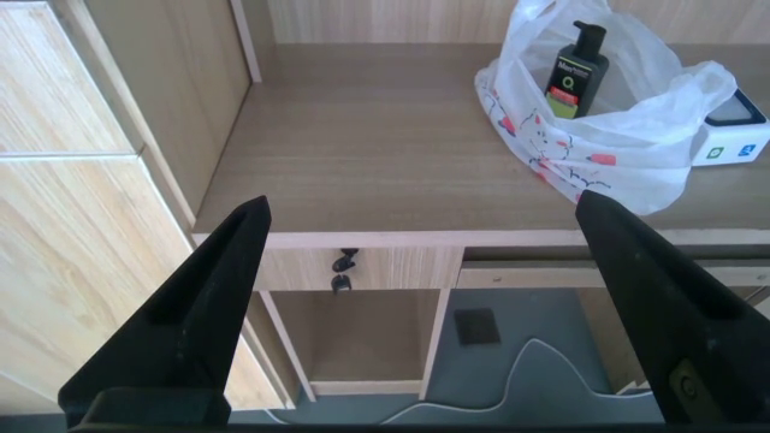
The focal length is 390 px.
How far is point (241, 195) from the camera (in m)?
0.483
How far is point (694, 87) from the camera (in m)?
0.360
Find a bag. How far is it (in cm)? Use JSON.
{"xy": [626, 132], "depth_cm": 39.1}
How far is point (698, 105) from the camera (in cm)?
36.7
